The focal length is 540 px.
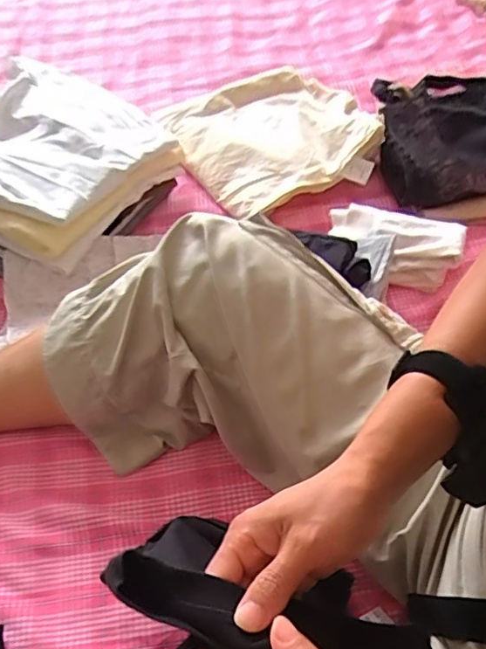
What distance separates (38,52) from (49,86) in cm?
32.7

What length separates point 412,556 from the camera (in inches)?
16.71

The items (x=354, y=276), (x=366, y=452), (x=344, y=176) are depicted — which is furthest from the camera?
(x=344, y=176)

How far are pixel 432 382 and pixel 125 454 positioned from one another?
1.146ft

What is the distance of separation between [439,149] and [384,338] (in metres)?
0.409

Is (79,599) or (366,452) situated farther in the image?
(79,599)

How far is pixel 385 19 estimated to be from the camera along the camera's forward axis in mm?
1129

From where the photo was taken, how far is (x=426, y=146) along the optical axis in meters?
0.815

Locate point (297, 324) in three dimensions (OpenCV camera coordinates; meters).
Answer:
(0.048, 0.008, 0.491)

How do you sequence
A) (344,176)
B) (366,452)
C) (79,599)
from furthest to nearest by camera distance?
(344,176), (79,599), (366,452)

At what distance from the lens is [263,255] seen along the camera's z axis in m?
0.520

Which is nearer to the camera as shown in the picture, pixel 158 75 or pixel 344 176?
pixel 344 176

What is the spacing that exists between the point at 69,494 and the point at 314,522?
355 millimetres

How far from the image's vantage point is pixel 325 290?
1.690 feet

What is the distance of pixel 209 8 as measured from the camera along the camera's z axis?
119.7 centimetres

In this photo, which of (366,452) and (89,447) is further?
(89,447)

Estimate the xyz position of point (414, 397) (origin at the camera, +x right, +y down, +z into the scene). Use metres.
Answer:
(0.106, 0.049, 0.336)

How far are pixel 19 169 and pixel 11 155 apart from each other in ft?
0.112

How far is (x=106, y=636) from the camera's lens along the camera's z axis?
440 mm

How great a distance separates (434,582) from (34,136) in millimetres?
703

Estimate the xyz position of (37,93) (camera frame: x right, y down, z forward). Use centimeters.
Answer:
(-27.3, -28.2, 83.4)

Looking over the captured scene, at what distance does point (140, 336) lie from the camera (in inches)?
20.57

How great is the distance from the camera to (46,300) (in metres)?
0.698
